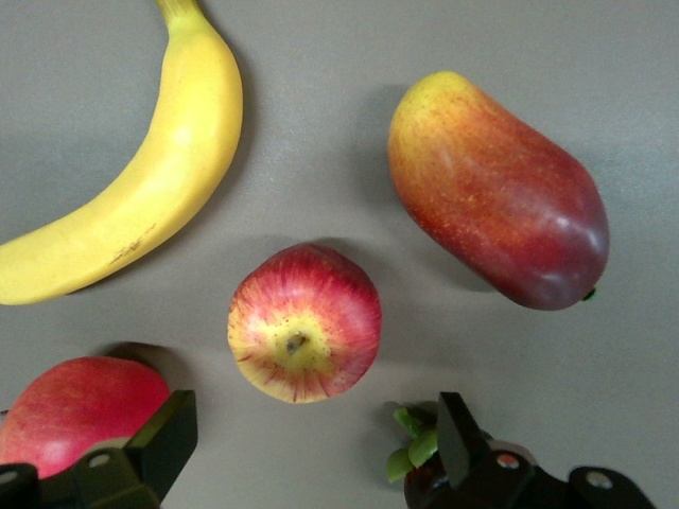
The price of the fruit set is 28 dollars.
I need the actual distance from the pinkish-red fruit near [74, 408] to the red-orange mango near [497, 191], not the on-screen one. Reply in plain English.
Approximately 0.212 meters.
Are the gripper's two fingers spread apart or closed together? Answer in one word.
Apart
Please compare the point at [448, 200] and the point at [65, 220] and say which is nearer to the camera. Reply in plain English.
It looks like the point at [448, 200] is nearer.
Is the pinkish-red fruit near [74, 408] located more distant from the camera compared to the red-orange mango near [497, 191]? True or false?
True
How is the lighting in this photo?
The lighting is fairly even, with soft shadows beside the fruit.
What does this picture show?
Several pieces of fruit, including a banana, a mango and an apple, lie on a plain grey surface, with black gripper fingers at the bottom edge.
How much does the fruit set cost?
The fruit set costs 28 dollars.
